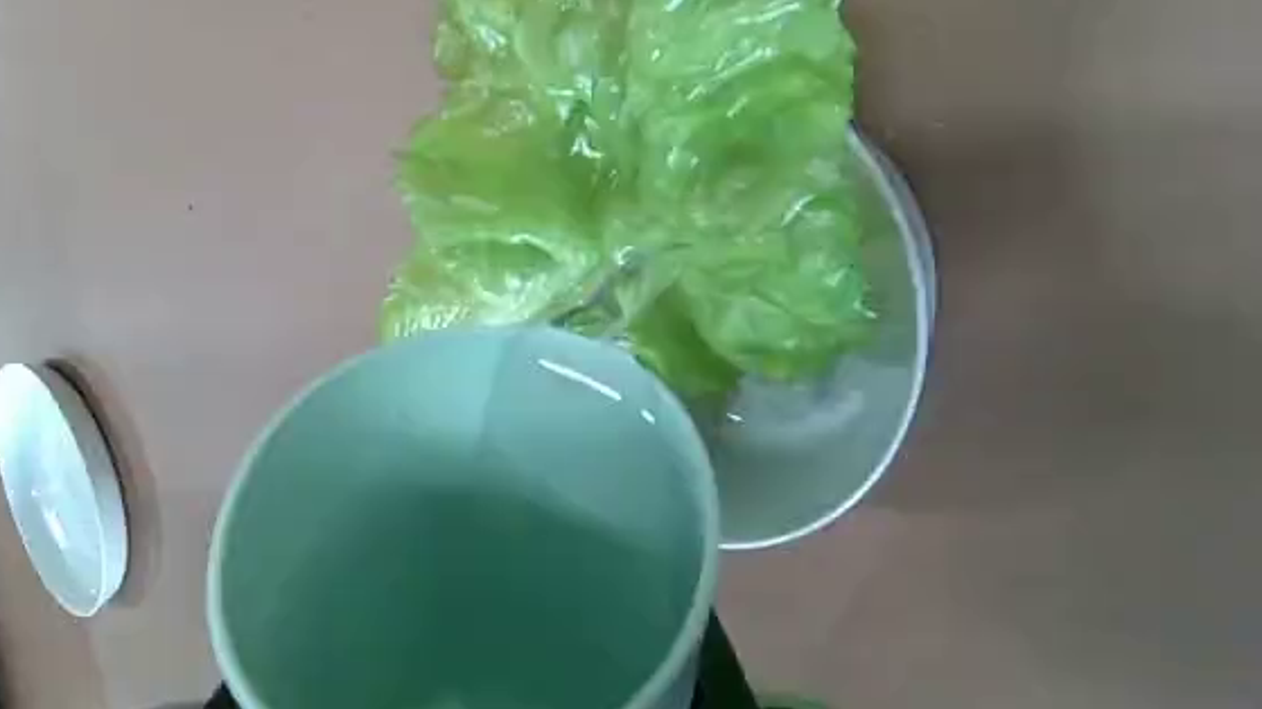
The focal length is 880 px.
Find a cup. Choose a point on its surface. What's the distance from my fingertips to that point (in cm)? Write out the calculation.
Where the fingertips would meet: at (501, 628), depth ≈ 15.6 cm
Cup: at (463, 549), depth ≈ 16.3 cm
Ahead = object depth - fingertip depth = 16.3 - 15.6 = 0.7 cm
Right of the fingertips ≈ -0.7 cm
Down from the fingertips ≈ -1.2 cm
Total distance = sqrt(ahead^2 + right^2 + down^2) = sqrt(0.7^2 + (-0.7)^2 + (-1.2)^2) = 1.6 cm
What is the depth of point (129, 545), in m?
0.580
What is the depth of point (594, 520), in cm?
15.0
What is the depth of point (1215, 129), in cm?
17.4
